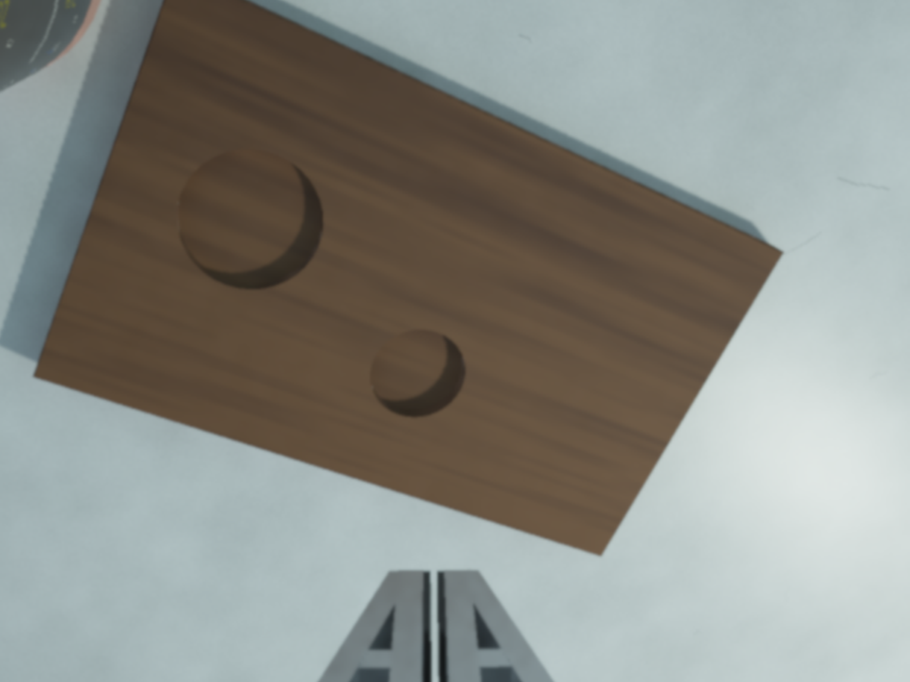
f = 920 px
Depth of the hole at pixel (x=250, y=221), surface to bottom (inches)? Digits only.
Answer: 0.2
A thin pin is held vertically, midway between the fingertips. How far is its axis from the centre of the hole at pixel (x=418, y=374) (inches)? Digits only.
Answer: 1.3
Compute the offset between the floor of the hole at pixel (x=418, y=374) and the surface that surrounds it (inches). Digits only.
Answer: 0.2
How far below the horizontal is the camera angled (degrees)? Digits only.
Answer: 65
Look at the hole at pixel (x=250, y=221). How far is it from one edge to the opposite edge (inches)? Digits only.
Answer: 1.5
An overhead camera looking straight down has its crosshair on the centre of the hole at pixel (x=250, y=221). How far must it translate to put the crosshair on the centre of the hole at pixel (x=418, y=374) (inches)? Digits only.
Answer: 2.5
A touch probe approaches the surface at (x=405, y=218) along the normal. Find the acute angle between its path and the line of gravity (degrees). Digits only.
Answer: 0
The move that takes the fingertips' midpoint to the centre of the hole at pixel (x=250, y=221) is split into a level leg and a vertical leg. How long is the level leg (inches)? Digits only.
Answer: 1.3
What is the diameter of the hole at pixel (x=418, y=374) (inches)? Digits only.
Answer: 1.1
